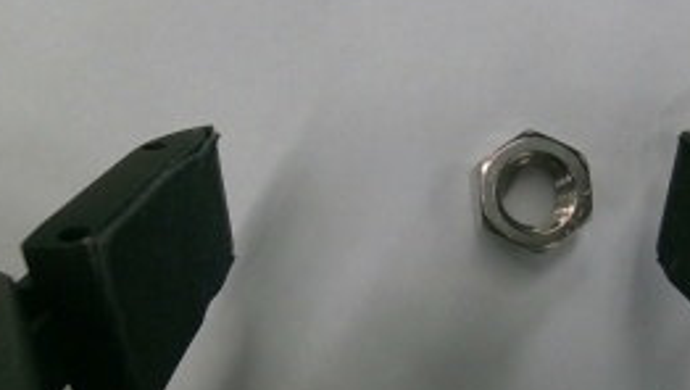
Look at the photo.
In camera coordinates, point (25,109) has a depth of 12.8 cm.
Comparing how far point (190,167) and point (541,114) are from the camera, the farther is point (541,114).
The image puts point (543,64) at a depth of 11.5 cm.
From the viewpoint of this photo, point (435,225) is 11.5 cm away.
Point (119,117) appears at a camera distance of 12.6 cm.
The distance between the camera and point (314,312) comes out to 11.7 cm.
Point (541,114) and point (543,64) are 1.0 cm apart.
